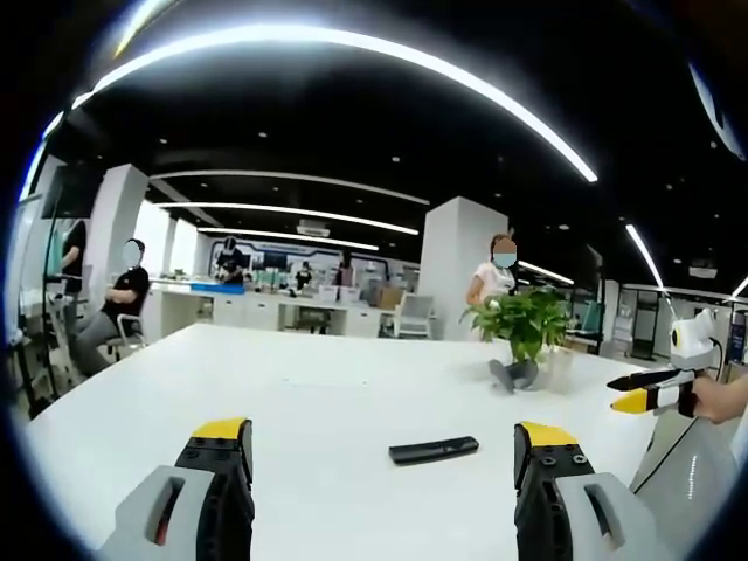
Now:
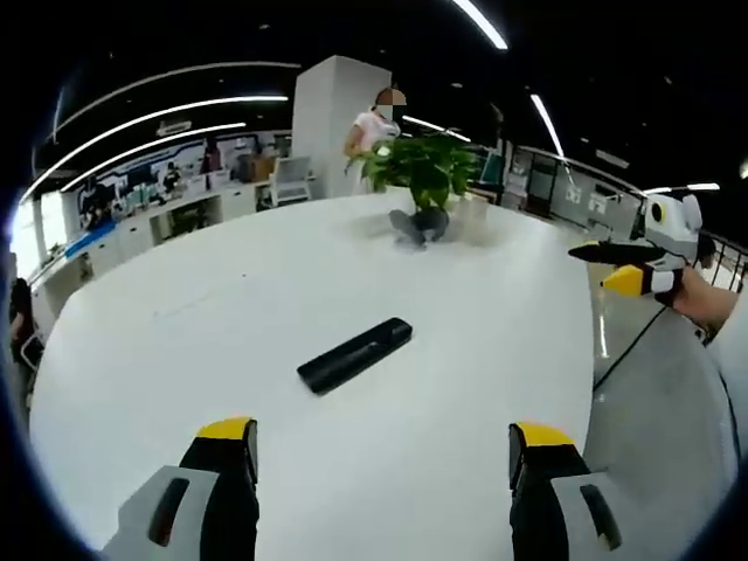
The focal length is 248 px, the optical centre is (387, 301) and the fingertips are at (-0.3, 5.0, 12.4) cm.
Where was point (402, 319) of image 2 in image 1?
[474, 438]
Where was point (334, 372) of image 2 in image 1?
[415, 457]
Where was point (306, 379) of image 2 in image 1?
[393, 454]
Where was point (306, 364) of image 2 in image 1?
[396, 446]
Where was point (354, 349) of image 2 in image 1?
[433, 447]
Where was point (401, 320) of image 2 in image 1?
[473, 439]
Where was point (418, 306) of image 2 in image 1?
[490, 434]
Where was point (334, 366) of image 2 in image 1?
[416, 453]
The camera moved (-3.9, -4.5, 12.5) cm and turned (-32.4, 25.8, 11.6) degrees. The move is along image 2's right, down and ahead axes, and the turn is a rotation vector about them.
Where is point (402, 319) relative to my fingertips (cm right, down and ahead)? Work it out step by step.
Same point in image 1: (474, 438)
Lens distortion: too large to triangulate
Depth ≈ 32.8 cm
Right of the camera = (x - centre x) · depth / focal length = (402 - 387) · 32.8 / 248 = 2.0 cm
Down from the camera = (y - centre y) · depth / focal length = (319 - 301) · 32.8 / 248 = 2.4 cm
From the fingertips = (right, down, depth) - fingertips = (2.0, 2.4, 32.8) - (-0.3, 5.0, 12.4) = (2.3, -2.6, 20.4) cm
Between the fingers? no
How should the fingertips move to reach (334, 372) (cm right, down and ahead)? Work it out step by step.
Same point in image 1: (415, 457)
Lens distortion: too large to triangulate
Depth ≈ 24.7 cm
Right of the camera ≈ -5.5 cm
Down from the camera ≈ 7.3 cm
From the fingertips = (right, down, depth) - fingertips = (-5.5, 7.3, 24.7) - (-0.3, 5.0, 12.4) = (-5.2, 2.3, 12.3) cm
Between the fingers? no
